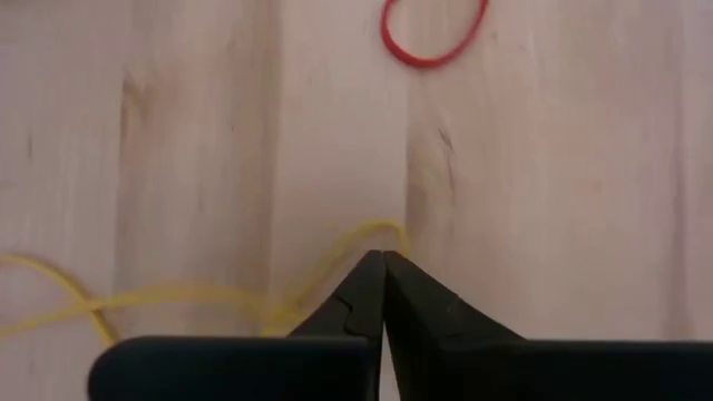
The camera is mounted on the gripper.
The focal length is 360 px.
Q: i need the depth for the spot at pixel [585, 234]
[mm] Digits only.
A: 117
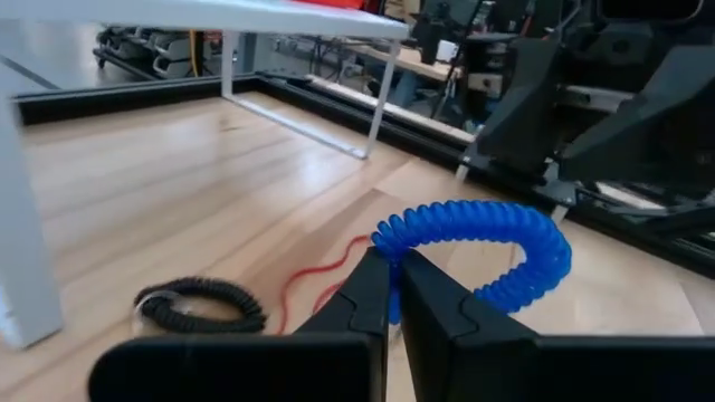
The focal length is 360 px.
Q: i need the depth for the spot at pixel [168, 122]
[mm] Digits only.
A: 360
